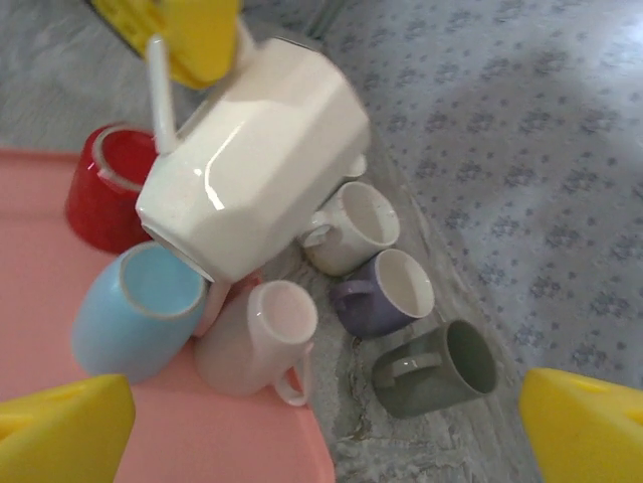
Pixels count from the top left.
Starting at the pale pink mug seen at x=259, y=336 in the picture, which horizontal direction leads toward the red mug seen at x=119, y=153, left or right?
left
Laying a cloth over one half of the frame, right or left, which half leaves the light blue mug seen at x=142, y=309 covered?
left
Suppose the gripper grabbed at its current spot and missed the light blue mug seen at x=142, y=309; from the camera's view, was the light blue mug seen at x=142, y=309 to the right or left of the miss?
left
Going straight to the pale pink mug seen at x=259, y=336 from the red mug seen at x=119, y=153, does the wrist move toward the image's right or left side?
right
After mirroring the image top-to-bottom, which would appear higher, the red mug seen at x=119, y=153 or the light blue mug seen at x=142, y=309?
the light blue mug
Within the frame, could more equal-width items be lined up side by side to the right of the pink tray seen at x=195, y=435 than to its left?
yes
